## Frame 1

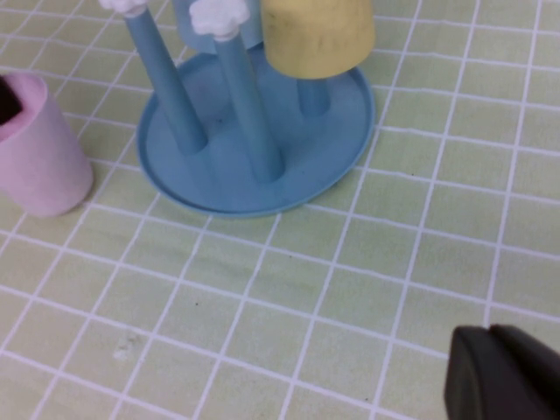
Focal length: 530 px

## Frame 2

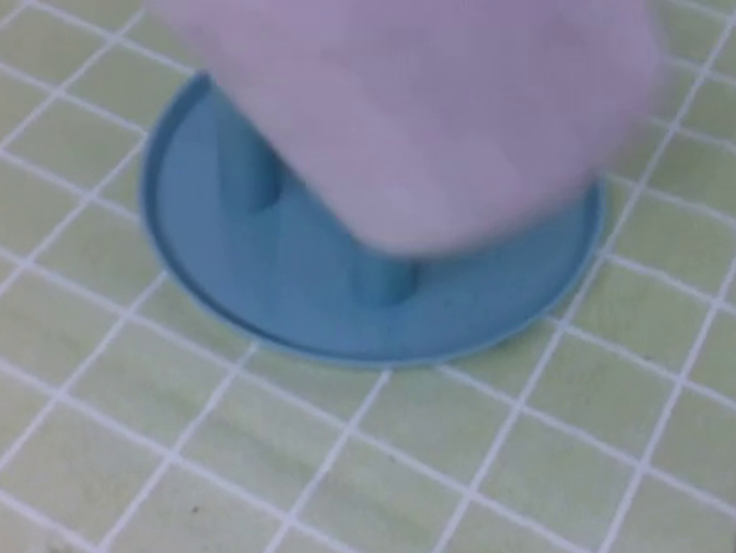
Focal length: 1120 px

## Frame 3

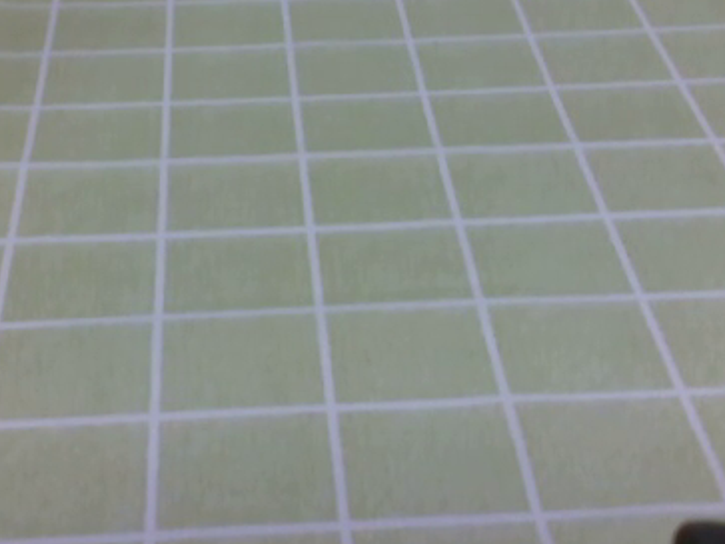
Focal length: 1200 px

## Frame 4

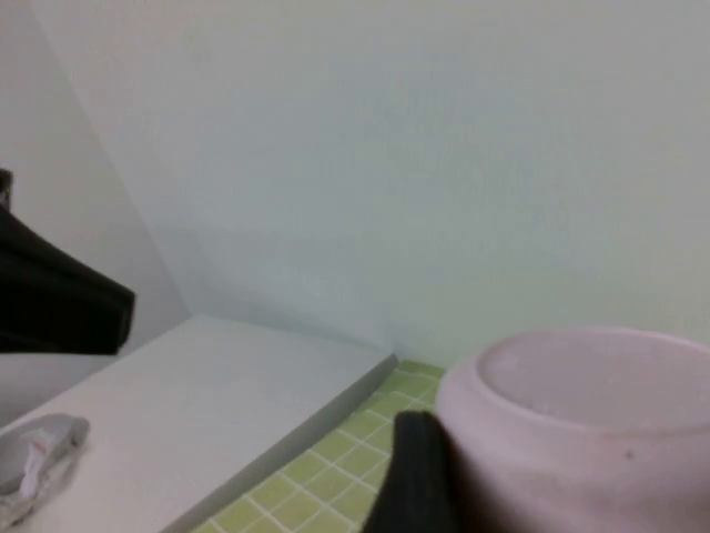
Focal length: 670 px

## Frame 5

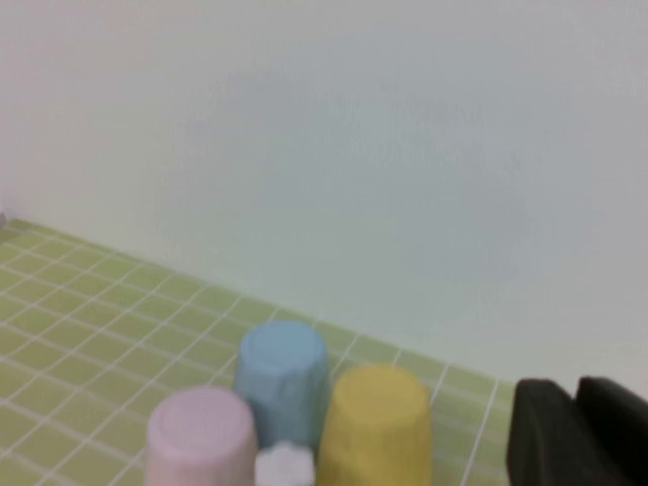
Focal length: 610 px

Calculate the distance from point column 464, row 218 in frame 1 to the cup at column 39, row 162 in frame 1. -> 308 mm
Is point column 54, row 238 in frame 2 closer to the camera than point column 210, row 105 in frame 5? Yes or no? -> Yes
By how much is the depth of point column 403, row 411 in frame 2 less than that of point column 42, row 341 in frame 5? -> 216 mm
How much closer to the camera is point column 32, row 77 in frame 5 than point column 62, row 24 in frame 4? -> 328 mm
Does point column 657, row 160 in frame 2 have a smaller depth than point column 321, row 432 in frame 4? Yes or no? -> Yes
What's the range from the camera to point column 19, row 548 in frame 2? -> 398 mm
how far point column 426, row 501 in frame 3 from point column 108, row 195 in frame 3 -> 172 mm
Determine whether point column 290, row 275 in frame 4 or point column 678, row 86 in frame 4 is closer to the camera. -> Point column 678, row 86 in frame 4
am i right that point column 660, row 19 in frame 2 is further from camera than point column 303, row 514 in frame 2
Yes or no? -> Yes
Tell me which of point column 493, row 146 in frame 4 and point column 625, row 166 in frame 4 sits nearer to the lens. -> Point column 625, row 166 in frame 4
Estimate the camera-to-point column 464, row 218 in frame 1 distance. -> 377 mm
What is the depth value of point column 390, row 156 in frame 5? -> 542 mm
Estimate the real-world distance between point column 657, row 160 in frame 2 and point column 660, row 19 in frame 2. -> 95 mm
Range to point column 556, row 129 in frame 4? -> 487 mm
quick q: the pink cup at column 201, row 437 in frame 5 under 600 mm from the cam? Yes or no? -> Yes
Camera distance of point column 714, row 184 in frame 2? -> 504 mm
